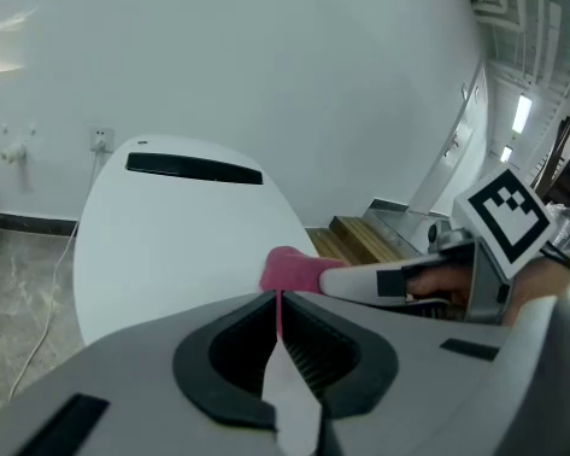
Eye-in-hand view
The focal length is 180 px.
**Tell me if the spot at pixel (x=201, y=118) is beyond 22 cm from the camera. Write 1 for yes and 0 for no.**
1

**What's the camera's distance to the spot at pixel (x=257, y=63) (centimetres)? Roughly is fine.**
The depth is 45 cm.

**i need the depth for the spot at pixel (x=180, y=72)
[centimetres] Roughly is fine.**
38 cm, roughly.

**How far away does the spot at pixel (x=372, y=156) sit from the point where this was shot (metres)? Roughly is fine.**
It's roughly 1.02 m from the lens.

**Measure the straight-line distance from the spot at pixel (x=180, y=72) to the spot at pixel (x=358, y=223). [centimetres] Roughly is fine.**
approx 134 cm

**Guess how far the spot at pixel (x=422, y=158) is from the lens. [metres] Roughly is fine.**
I'd estimate 1.37 m.

